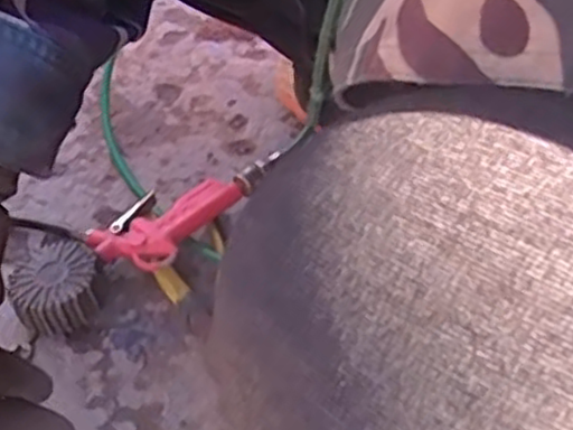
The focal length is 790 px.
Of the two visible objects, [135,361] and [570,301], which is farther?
[135,361]

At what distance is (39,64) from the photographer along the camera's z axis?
1.043 ft

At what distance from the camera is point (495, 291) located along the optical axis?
13.4cm

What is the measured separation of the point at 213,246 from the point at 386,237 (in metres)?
0.529

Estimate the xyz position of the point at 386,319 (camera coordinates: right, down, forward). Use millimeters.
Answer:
(18, 18, 139)

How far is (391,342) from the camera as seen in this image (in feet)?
0.456

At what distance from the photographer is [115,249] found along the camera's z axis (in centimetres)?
64.6

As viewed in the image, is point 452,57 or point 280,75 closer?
point 452,57

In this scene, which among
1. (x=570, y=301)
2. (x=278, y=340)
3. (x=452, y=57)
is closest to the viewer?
(x=570, y=301)

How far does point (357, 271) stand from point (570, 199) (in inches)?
1.55

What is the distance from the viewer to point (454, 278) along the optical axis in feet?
0.446

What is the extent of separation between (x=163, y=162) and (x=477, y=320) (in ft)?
2.094

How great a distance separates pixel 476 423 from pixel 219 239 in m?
0.540

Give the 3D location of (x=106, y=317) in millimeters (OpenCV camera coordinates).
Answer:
(-142, 81, 632)

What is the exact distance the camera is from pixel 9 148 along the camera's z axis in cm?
32.0

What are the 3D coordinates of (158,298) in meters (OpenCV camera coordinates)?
(-0.104, 0.067, 0.648)

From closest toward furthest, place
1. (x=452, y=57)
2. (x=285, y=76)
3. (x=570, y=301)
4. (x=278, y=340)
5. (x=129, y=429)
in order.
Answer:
(x=570, y=301), (x=278, y=340), (x=452, y=57), (x=129, y=429), (x=285, y=76)

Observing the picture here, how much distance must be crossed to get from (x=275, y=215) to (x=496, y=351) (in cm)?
5.1

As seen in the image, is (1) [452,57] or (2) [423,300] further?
(1) [452,57]

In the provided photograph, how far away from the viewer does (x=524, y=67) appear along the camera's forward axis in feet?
0.558

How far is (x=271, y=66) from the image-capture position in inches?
33.09

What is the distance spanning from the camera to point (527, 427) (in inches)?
5.15
